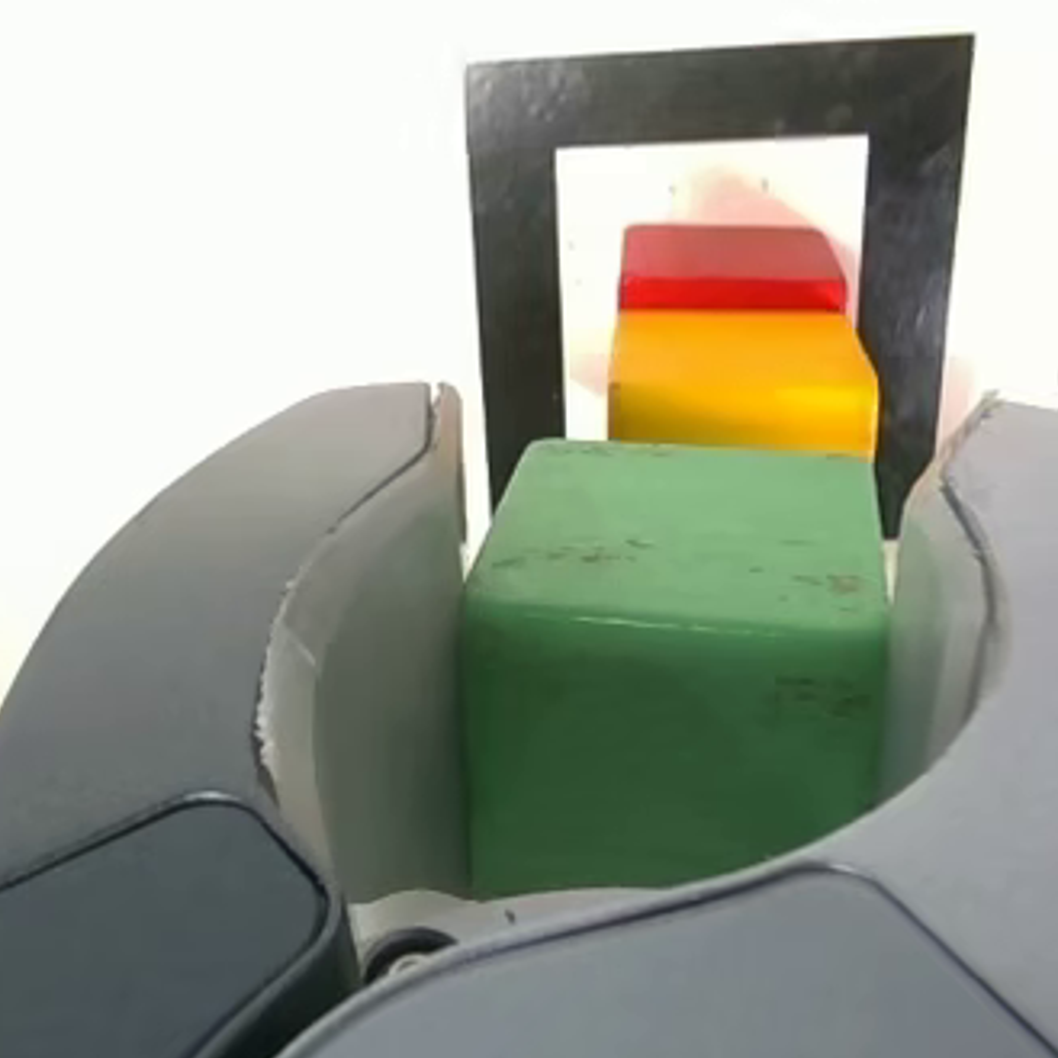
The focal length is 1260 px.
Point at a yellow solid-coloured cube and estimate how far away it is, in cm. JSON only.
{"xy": [699, 377], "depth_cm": 19.3}
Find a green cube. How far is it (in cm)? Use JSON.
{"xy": [676, 757], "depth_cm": 11.6}
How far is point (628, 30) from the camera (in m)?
0.24
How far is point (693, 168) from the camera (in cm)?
25.2
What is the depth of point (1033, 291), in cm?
25.2
